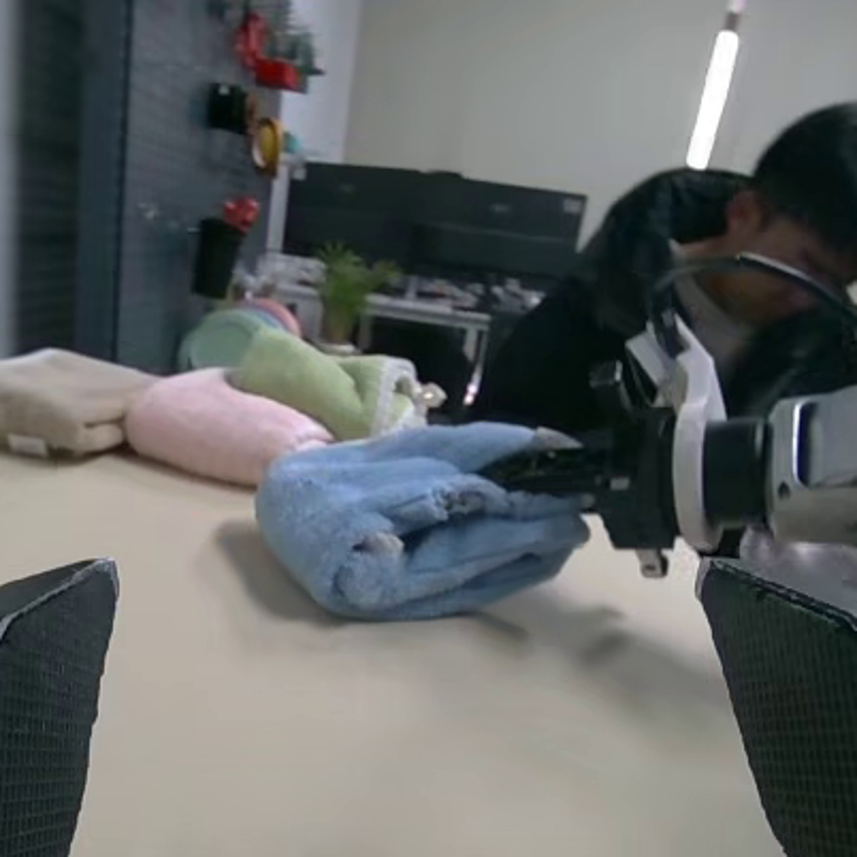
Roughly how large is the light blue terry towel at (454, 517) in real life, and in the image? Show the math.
True span ≈ 13.3 cm
Edge pixels: (275, 553), (553, 498)
Span in the image = √((553 − 275)² + (553 − 498)²) = 283 px
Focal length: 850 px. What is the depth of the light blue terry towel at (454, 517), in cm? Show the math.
Distance = focal length × true span / span in the image = 850 × 13.3 / 283 = 39.9 cm
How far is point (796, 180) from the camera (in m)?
0.854
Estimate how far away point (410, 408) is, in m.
0.656
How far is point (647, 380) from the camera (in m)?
0.382
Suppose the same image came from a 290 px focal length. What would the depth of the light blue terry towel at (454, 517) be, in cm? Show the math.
Distance = focal length × true span / span in the image = 290 × 13.3 / 283 = 13.6 cm
